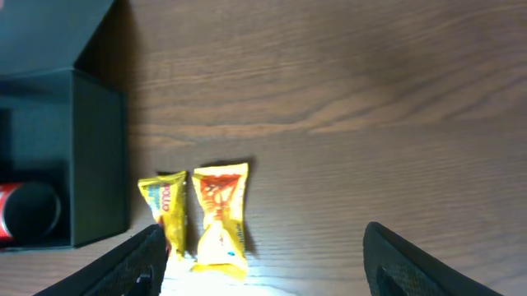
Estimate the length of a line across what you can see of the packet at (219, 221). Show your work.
Real span: about 11.1 cm
Edge pixels: (219, 270), (220, 166)
Apparent span = sqrt((220 - 219)^2 + (270 - 166)^2) = 104 px
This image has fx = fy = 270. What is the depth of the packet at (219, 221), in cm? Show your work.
Depth = focal length * real span / apparent span = 270 * 11.1 / 104 = 28.8 cm
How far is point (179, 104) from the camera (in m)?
0.339
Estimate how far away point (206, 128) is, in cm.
33.0
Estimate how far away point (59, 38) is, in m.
0.308
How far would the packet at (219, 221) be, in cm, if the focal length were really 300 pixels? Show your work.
Depth = focal length * real span / apparent span = 300 * 11.1 / 104 = 32.0 cm
